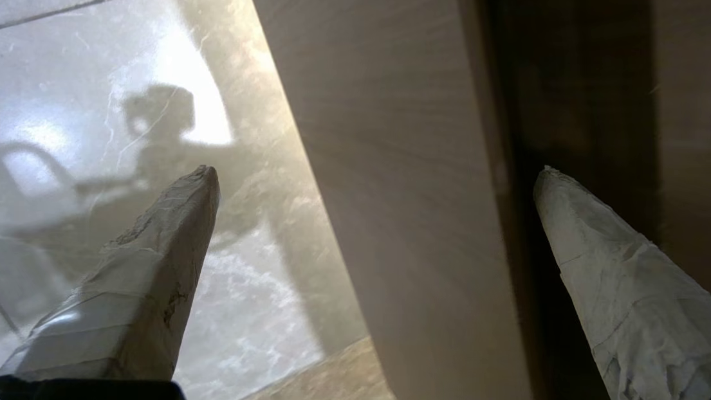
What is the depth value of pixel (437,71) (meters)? I'd estimate 0.134 meters.
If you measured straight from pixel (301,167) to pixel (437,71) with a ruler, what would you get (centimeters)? 48.2 centimeters or so.
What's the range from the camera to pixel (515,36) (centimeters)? Roughly 12.7 centimeters.
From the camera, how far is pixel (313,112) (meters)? 0.288 meters, roughly.
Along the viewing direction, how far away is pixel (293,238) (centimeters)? Somewhere near 62.0 centimeters.
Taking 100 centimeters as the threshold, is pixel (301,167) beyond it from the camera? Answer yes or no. no
